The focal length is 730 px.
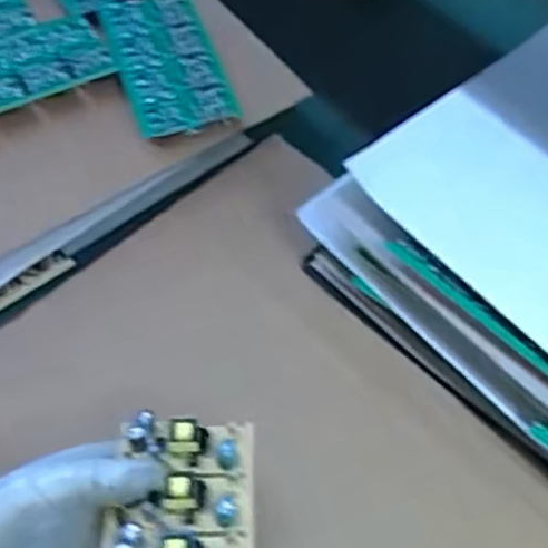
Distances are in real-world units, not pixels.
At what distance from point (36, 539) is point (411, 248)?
254 mm

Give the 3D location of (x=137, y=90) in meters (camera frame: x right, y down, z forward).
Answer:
(-0.101, -0.135, 0.565)

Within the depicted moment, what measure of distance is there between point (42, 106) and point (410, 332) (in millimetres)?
313

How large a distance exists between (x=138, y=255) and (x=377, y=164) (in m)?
0.20

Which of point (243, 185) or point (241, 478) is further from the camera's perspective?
point (243, 185)

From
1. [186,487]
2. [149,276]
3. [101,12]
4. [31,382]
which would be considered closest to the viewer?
[186,487]

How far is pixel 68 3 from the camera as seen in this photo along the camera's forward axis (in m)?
0.63

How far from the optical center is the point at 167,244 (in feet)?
1.81

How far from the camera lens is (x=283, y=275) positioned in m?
0.54

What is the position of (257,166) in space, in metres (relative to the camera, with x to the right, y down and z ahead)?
(-0.012, -0.083, 0.582)

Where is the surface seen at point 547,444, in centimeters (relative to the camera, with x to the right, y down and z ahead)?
(16.3, 10.2, 41.9)

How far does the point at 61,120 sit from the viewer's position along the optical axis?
1.835 feet

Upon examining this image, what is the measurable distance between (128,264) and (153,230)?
1.24 inches

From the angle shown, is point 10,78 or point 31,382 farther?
point 10,78

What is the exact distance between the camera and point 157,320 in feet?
1.78

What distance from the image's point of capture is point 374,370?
515mm

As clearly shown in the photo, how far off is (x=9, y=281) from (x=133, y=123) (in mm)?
145

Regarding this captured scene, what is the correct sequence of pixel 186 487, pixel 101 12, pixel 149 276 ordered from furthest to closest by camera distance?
pixel 101 12, pixel 149 276, pixel 186 487

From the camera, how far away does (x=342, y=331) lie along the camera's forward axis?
526mm

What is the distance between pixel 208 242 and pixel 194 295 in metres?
0.04

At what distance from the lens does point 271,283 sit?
542mm

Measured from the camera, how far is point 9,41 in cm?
58.4

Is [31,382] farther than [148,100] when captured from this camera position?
No
